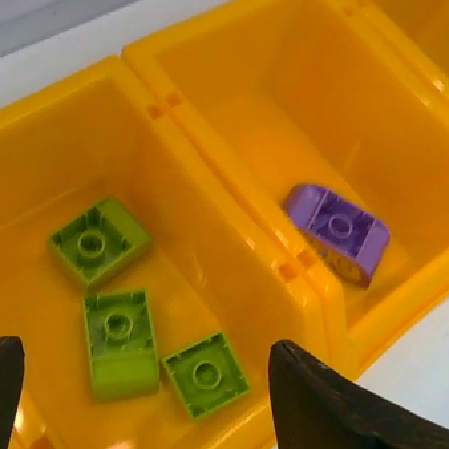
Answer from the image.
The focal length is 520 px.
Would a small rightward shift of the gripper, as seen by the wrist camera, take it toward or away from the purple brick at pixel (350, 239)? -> toward
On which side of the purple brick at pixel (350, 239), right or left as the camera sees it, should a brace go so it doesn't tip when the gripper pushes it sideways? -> right
